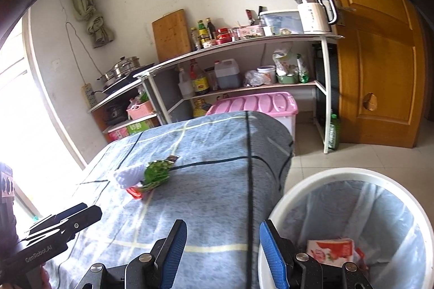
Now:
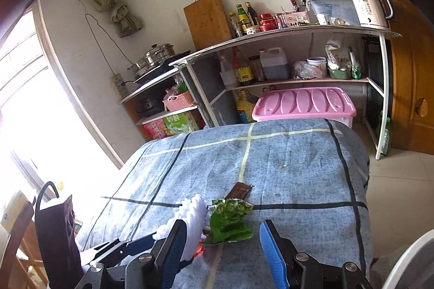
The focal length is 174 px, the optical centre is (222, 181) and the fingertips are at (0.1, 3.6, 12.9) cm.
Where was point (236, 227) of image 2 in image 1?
[162, 177]
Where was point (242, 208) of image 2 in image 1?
[166, 164]
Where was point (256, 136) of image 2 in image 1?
[189, 127]
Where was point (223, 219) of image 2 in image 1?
[154, 172]
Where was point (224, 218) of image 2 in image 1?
[154, 171]
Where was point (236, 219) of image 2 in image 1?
[162, 172]
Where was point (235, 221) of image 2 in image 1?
[161, 173]
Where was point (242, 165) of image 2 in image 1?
[175, 145]
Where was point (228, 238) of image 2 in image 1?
[155, 183]
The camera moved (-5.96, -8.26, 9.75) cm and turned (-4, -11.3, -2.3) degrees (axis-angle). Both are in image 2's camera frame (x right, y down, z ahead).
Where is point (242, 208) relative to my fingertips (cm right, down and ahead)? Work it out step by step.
Match in image 1: (166, 164)
Lens distortion: small
Corrected for the turn = (166, 164) rotated by (4, 11.3, 2.3) degrees = (203, 151)
Parallax in y = 151 - 208 = -57 px
Pixels from centre = 151 - 181 = -30 px
Depth = (focal length * move down - pixels from centre * move ahead) / parallax = (174 * (-8.26) - (-30) * 9.75) / (-57) = (-1437.24 - (-292.5)) / (-57) = -1144.74 / (-57) = 20.1 cm
Right of the camera = (x - centre x) * depth / focal length = (242 - 222) * 20.1 / 174 = 2.3 cm
Down from the camera = (y - centre y) * depth / focal length = (208 - 181) * 20.1 / 174 = 3.1 cm
From the fingertips = (right, down, depth) - fingertips = (2.3, 3.1, 20.1) - (0.1, 3.6, 12.9) = (2.2, -0.5, 7.2) cm
Between the fingers? no
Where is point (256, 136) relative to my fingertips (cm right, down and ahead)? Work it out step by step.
Match in image 1: (189, 127)
Lens distortion: too large to triangulate
Depth by eye ~ 32.1 cm
Right of the camera ~ 6.6 cm
Down from the camera ~ -8.6 cm
From the fingertips = (right, down, depth) - fingertips = (6.6, -8.6, 32.1) - (0.1, 3.6, 12.9) = (6.5, -12.2, 19.2) cm
Between the fingers? no
